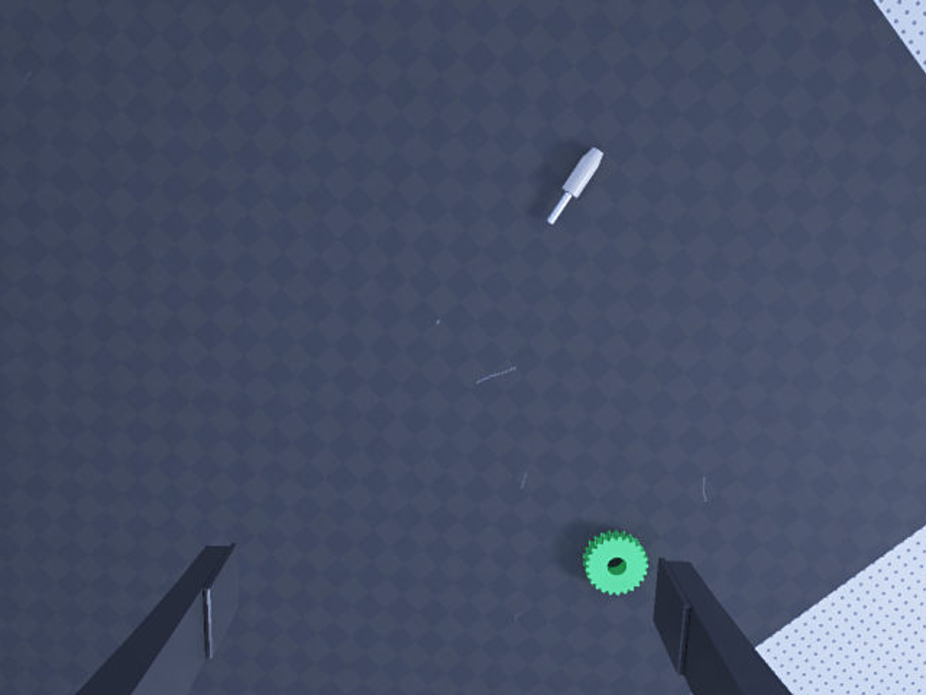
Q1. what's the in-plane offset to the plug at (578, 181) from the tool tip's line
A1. Right: 0.062 meters / up: 0.071 meters

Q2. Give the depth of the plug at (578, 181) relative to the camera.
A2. Around 0.396 meters

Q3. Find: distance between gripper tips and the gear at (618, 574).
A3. Around 0.318 meters

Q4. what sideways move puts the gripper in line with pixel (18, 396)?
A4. Left: 0.236 meters

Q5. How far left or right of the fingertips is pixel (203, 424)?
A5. Left: 0.136 meters

